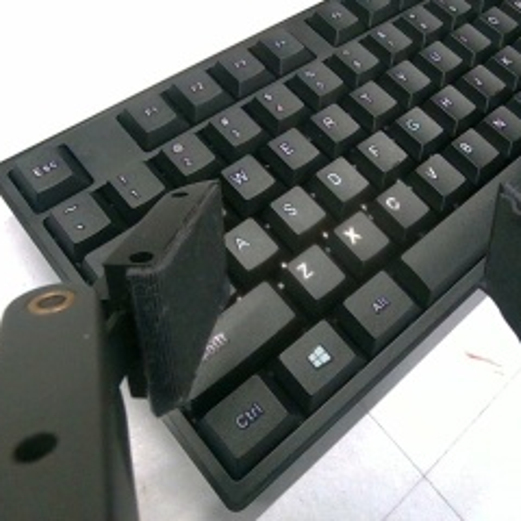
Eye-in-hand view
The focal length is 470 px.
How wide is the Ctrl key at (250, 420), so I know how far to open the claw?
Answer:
Best guess: 0.8 inches.
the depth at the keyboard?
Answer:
The keyboard sits about 6.7 inches away.
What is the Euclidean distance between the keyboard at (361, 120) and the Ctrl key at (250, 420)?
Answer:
Around 4.3 inches, point to point.
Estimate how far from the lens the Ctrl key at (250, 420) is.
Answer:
Somewhere near 4.7 inches.
